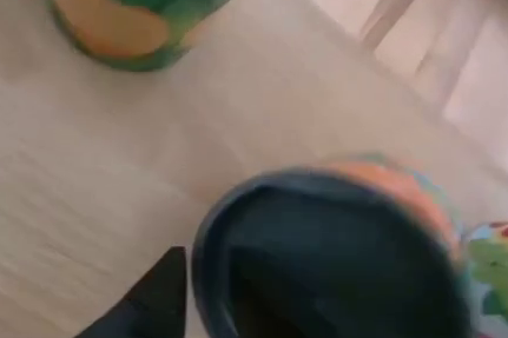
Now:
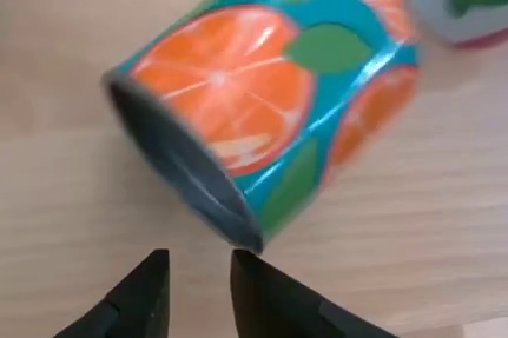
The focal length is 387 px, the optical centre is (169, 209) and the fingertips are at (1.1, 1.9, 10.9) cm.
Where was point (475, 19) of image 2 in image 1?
[494, 323]
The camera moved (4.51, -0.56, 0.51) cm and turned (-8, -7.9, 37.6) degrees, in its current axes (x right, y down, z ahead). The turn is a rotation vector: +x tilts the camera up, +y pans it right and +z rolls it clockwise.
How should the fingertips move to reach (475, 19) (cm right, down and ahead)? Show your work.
Match in image 1: (494, 323)
Lens distortion: small
Without the rotation = (494, 323) rotated by (8, 7.9, -37.6) degrees = (583, 10)
Shift in x = 583 - 475 = 108 px
Pixels from centre = 583 - 169 = 414 px
Depth = (focal length · move right - pixels from centre · move ahead) / shift = (387 · 4.51 - 414 · 0.51) / 108 = (1745.37 - 211.14) / 108 = 1534.23 / 108 = 14.2 cm
Right of the camera ≈ 11.4 cm
Down from the camera ≈ -7.1 cm
From the fingertips = (right, down, depth) - fingertips = (11.4, -7.1, 14.2) - (1.1, 1.9, 10.9) = (10.3, -9.0, 3.3) cm
Is that point where the fingertips would close? no
